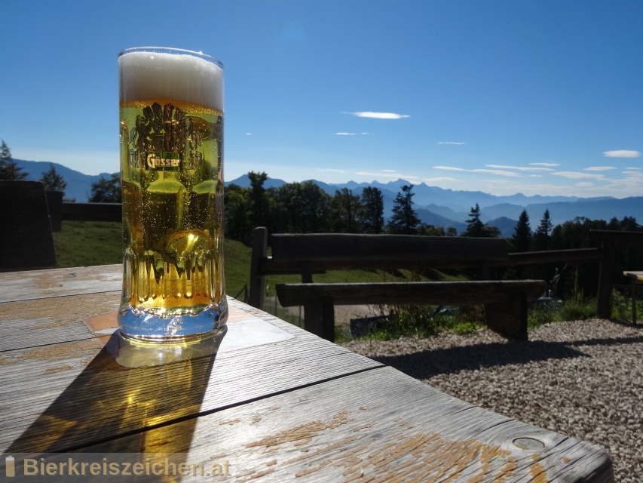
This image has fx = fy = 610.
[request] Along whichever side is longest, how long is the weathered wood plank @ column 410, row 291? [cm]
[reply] 171
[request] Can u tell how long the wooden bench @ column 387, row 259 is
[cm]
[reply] 195
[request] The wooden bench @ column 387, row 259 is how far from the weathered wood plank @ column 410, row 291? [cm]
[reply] 36
